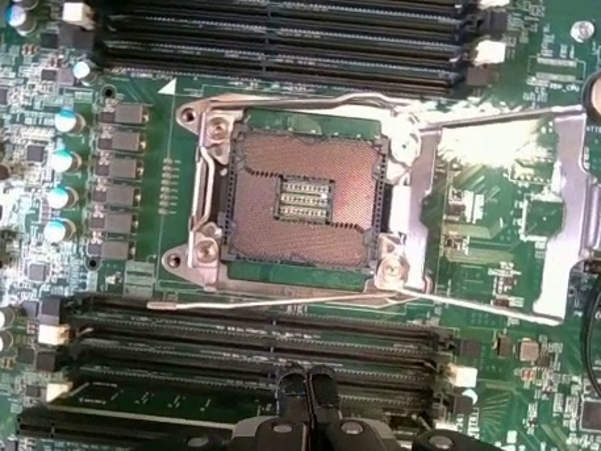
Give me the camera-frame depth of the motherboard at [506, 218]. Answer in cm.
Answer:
20.1 cm
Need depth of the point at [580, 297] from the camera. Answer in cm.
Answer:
20.0 cm
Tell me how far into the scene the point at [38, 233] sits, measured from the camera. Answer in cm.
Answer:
19.4 cm
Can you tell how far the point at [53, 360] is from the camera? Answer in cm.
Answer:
17.6 cm
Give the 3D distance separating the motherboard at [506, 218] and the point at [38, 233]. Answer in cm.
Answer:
18.0 cm
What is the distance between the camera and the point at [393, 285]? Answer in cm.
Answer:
19.5 cm
